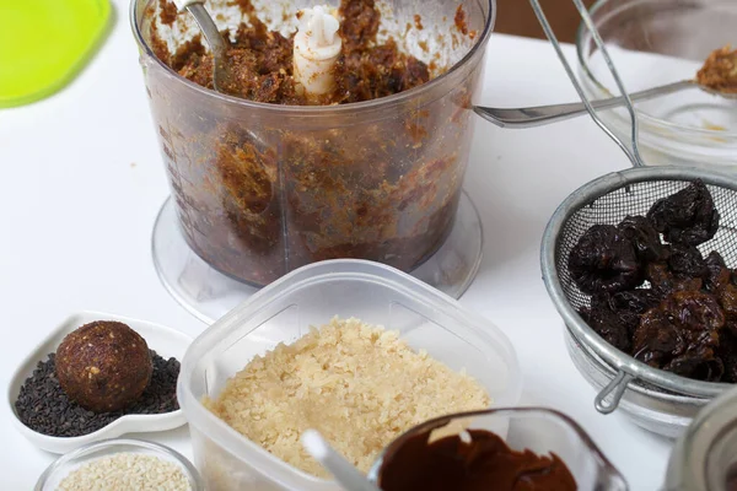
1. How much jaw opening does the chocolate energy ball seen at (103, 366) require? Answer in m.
roughly 0.035 meters
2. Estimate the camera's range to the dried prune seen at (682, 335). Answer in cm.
roughly 50.9 centimeters
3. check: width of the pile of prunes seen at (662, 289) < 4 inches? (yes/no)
yes
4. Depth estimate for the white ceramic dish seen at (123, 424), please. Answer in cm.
roughly 51.1 centimeters
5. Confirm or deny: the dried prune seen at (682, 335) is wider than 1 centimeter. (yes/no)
yes
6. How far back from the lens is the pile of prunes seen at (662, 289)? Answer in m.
roughly 0.534 meters
